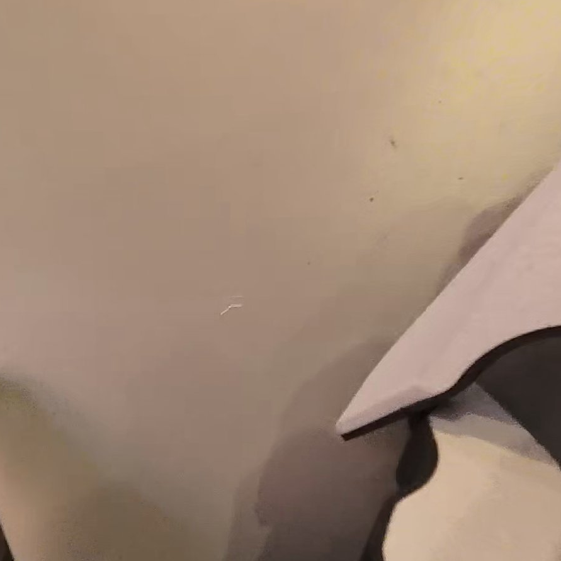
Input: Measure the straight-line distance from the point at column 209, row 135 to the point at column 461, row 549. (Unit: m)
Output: 0.123 m
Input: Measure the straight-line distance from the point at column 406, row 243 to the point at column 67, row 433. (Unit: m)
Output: 0.107 m
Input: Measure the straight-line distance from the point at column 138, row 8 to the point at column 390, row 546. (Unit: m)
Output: 0.159 m
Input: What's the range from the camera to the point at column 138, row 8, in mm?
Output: 163 mm
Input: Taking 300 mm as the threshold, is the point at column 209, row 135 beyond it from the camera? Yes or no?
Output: no
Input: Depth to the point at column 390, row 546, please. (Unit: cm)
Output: 7.0 cm
